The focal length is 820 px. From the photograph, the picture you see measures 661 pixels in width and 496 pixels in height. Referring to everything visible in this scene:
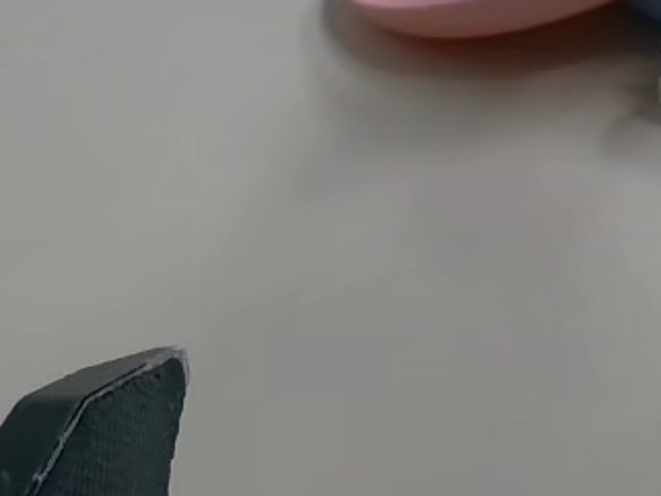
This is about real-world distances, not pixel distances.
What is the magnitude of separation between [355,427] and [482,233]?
0.079 metres

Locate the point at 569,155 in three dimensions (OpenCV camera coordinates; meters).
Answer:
(0.077, -0.030, 0.262)

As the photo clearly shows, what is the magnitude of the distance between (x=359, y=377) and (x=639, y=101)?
0.529ft

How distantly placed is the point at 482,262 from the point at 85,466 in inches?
6.41

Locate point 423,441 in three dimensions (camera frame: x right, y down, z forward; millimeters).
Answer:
(20, 42, 174)

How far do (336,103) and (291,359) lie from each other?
0.131 m

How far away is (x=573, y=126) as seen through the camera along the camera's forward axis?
0.276m

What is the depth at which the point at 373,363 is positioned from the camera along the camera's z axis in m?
0.196

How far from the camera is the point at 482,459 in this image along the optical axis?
0.549 ft

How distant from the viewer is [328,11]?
1.241 feet

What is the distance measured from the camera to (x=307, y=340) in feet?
0.672

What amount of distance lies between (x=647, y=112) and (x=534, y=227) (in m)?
0.080

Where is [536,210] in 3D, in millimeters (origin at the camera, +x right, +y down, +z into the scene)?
(61, -11, 240)

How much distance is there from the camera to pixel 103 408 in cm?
7.9

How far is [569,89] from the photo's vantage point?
29.7 centimetres

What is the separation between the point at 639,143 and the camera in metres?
0.264

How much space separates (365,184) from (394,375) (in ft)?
0.282

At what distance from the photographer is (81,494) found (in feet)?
0.236
